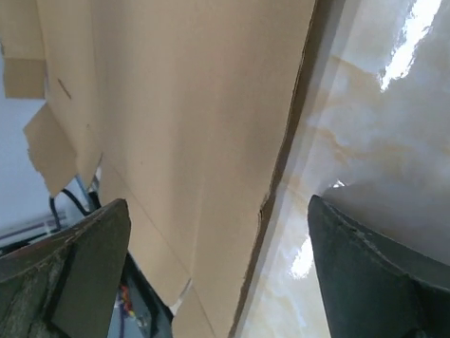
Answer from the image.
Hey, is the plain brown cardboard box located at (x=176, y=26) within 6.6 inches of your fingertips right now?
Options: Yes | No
Yes

